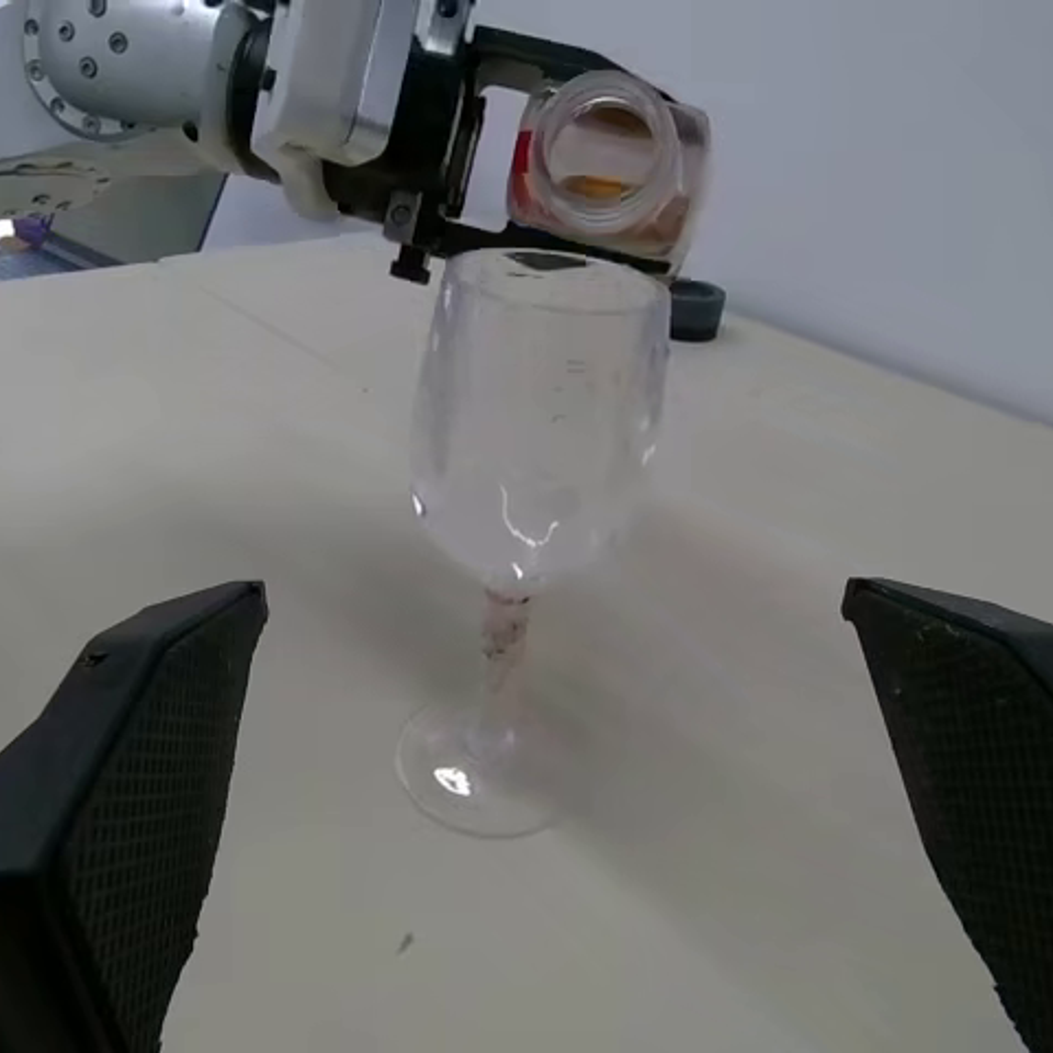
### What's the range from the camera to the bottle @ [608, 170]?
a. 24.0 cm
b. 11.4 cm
a. 24.0 cm

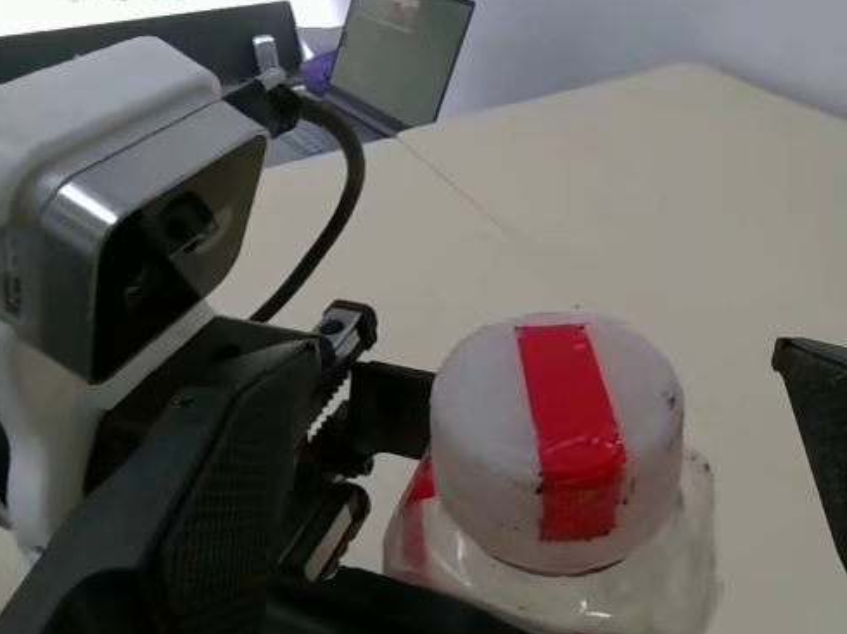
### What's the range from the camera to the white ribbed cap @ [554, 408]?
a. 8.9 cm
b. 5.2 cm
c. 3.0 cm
a. 8.9 cm

